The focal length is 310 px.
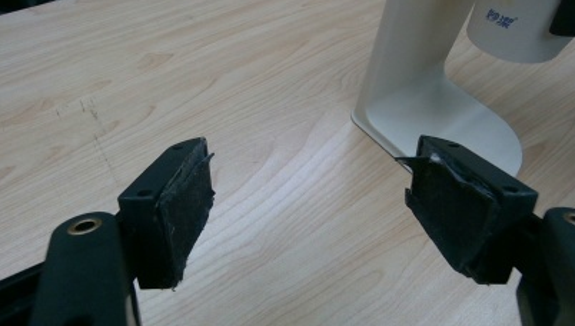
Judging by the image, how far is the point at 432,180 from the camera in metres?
0.10

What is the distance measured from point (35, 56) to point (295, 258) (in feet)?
1.12

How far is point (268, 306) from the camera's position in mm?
189

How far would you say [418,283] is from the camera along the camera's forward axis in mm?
197

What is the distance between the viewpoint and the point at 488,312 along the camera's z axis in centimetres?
18.7

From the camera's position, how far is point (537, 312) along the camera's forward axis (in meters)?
0.07

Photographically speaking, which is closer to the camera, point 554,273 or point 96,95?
point 554,273

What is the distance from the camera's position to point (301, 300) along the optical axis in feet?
0.63

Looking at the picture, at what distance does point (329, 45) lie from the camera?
34.2 centimetres

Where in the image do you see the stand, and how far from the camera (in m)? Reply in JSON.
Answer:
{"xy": [446, 116], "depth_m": 0.266}

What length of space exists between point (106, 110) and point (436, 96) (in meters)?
0.30

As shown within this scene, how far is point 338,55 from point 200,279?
0.26 metres

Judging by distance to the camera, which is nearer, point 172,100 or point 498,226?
point 498,226

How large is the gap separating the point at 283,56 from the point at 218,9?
12.2 centimetres

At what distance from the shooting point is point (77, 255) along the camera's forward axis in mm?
62

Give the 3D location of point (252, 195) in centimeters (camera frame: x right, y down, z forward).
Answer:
(-2.6, 2.4, 23.4)

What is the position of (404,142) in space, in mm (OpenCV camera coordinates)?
(95, -17, 250)
